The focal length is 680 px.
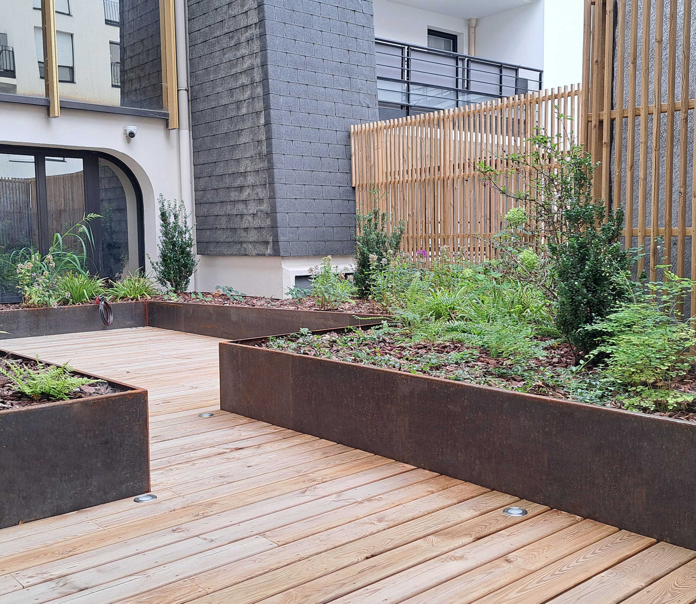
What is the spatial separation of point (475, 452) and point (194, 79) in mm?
8316

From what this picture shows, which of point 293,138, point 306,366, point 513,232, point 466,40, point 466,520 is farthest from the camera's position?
point 466,40

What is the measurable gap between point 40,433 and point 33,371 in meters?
0.61

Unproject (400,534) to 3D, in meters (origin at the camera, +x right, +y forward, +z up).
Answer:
(0.19, 2.44, -0.83)

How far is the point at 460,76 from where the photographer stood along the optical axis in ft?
44.6

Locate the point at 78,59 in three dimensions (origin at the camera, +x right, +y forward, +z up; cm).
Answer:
(-350, 890, 316)

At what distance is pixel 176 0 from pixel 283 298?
4.58m

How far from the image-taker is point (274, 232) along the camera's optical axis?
870 cm

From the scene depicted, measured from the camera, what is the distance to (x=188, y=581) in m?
2.11

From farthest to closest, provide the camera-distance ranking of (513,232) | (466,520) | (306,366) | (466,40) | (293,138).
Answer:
(466,40) → (293,138) → (513,232) → (306,366) → (466,520)

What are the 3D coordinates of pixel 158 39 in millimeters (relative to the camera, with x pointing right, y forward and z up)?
(-2663, 9617, 3694)

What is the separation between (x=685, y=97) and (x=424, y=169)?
4.93 m

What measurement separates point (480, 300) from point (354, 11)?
5974 mm

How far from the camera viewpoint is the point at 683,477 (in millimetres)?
2254

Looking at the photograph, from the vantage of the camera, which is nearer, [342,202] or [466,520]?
[466,520]

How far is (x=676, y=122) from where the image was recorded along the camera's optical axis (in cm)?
383

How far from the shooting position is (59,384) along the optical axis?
9.30 ft

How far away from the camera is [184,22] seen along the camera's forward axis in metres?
9.77

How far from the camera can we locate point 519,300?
472cm

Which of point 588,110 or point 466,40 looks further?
point 466,40

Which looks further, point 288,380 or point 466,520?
point 288,380

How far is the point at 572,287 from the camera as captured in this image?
135 inches

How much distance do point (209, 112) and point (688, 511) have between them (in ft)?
28.2
